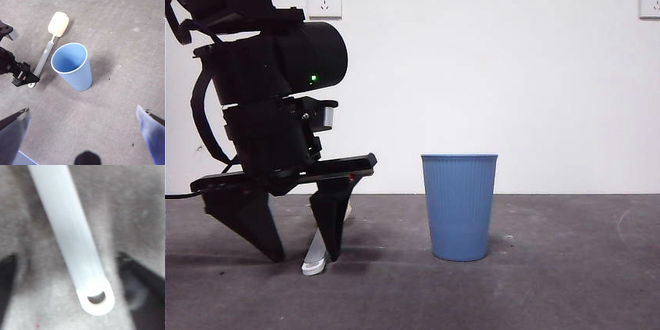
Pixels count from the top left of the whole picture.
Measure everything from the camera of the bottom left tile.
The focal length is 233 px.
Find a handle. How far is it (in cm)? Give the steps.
Location: (58, 200)
Edges: (43, 205), (76, 191)
Size in pixels = sqrt((76 - 43)^2 + (205 - 191)^2) = 36 px
True size: about 2.0 cm
Depth = focal length * true size / size in pixels = 233 * 2.0 / 36 = 12.9 cm
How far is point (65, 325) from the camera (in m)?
0.142
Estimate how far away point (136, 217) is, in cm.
14.5
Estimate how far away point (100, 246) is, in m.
0.143
